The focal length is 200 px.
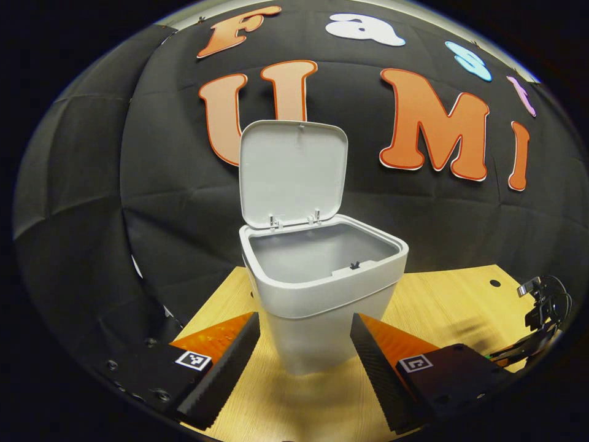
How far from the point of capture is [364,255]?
34.9cm

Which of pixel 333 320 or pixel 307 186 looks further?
pixel 307 186

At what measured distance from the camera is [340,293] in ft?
0.649

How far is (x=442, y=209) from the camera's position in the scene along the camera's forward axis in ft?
1.471

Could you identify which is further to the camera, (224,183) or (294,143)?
(224,183)

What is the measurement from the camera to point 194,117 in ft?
1.422

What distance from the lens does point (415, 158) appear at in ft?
1.289

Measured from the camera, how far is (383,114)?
1.189 feet

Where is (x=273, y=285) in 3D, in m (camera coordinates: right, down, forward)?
(-0.021, 0.070, 0.180)

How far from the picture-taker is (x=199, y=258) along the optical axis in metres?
0.618

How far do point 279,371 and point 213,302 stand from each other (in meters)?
0.315

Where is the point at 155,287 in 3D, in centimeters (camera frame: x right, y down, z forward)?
(-53.9, 28.2, 57.6)

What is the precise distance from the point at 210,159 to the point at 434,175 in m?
0.603

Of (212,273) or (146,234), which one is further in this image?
(212,273)

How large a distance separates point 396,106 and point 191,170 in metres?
0.567

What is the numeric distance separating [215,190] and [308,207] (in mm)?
294

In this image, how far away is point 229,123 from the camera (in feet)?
1.432

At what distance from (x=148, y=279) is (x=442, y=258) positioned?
107.2 cm

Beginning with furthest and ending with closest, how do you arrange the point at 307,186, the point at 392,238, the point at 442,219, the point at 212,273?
the point at 212,273, the point at 442,219, the point at 307,186, the point at 392,238

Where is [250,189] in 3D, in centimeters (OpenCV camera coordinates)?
(-7.4, -6.0, 31.8)

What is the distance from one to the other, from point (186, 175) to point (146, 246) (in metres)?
0.311

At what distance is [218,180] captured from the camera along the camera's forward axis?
0.507 metres

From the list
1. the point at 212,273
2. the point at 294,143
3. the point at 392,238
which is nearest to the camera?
the point at 392,238
